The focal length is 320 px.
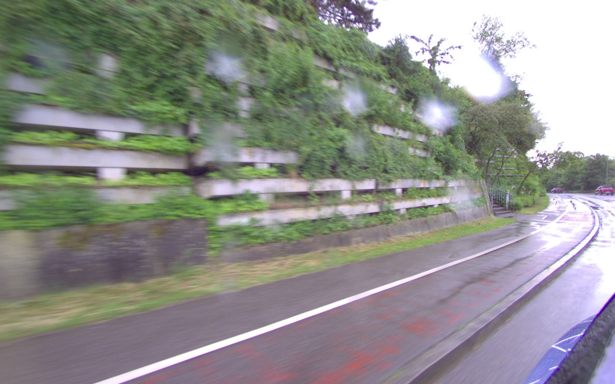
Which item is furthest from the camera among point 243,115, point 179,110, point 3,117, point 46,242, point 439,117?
point 439,117

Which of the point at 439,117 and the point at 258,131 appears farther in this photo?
the point at 439,117

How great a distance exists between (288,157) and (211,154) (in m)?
1.73

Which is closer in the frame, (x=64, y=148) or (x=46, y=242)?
(x=46, y=242)

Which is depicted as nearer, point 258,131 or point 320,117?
point 258,131

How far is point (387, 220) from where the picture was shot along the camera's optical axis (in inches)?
339

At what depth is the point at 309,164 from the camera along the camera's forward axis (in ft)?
23.0

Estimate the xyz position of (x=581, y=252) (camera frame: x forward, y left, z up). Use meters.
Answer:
(7.46, -6.27, -1.34)

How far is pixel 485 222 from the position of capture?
1315 cm

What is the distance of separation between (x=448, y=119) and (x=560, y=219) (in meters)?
6.55

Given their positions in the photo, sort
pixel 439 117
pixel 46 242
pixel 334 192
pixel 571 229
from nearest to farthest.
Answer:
pixel 46 242, pixel 334 192, pixel 571 229, pixel 439 117

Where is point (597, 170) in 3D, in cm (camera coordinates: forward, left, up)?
(7116, -6336, 459)

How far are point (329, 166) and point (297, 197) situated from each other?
1.47 meters

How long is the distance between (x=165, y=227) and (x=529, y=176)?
3475 cm

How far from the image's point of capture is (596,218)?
51.9 feet

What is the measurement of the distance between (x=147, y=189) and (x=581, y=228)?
14417 millimetres

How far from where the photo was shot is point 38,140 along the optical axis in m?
4.62

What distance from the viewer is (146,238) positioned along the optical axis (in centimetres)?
458

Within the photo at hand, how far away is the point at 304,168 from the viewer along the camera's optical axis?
23.0 feet

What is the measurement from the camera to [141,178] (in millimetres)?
5395

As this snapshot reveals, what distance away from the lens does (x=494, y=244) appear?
8.21 metres

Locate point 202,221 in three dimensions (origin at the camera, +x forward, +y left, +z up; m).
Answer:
(5.12, 1.68, -0.45)

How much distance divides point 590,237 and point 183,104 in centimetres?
1146
